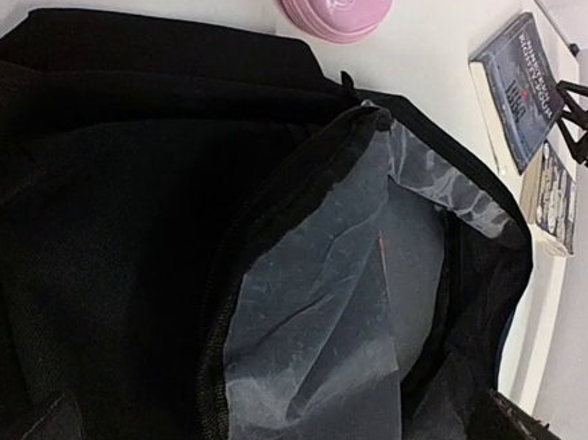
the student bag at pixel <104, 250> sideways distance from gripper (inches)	left 2.7
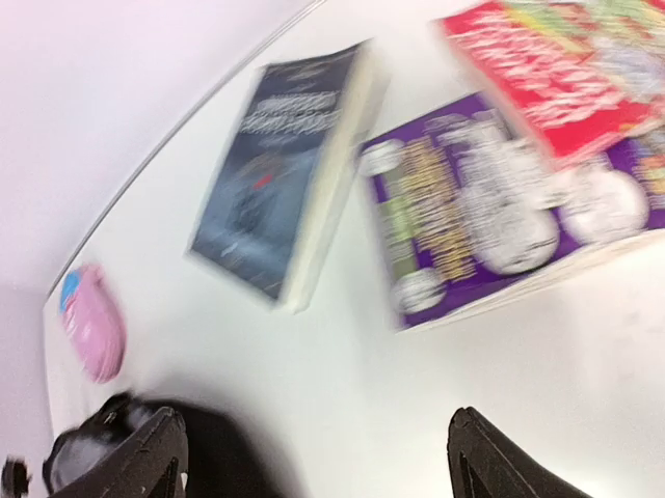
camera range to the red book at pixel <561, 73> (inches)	6.0
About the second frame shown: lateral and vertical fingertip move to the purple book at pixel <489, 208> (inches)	right 3.5, up 1.0
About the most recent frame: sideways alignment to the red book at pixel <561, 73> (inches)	right 5.1
